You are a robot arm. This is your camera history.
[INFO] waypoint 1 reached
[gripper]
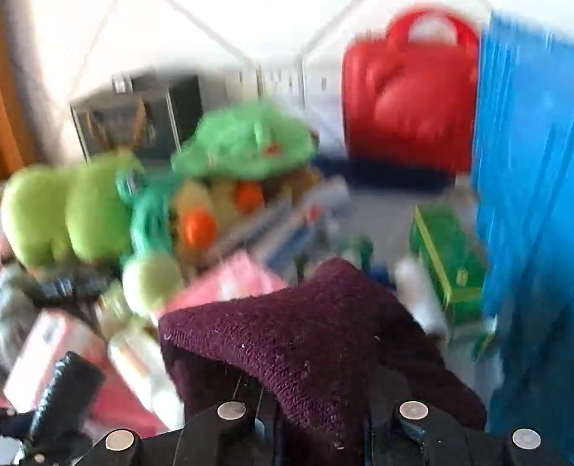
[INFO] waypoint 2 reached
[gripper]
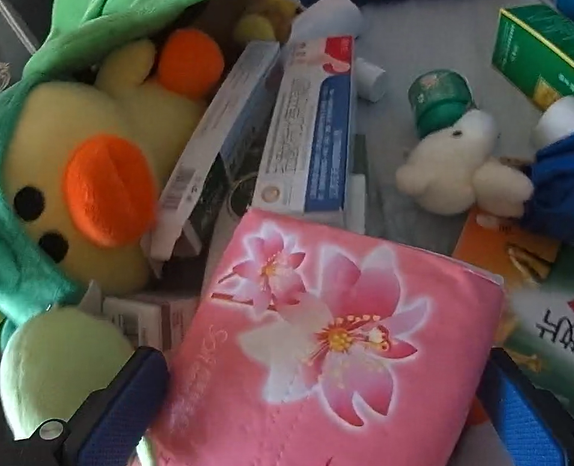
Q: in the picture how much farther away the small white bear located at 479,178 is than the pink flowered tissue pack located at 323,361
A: Approximately 5.6 centimeters
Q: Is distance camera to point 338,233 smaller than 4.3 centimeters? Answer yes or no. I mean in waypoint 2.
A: No
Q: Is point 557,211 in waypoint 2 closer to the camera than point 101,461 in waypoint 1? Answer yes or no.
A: No
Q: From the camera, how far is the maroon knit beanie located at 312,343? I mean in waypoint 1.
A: Approximately 9.1 centimeters
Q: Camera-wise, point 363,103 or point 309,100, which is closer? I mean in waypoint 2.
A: Point 309,100
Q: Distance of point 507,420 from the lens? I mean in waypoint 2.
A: Approximately 7.7 centimeters
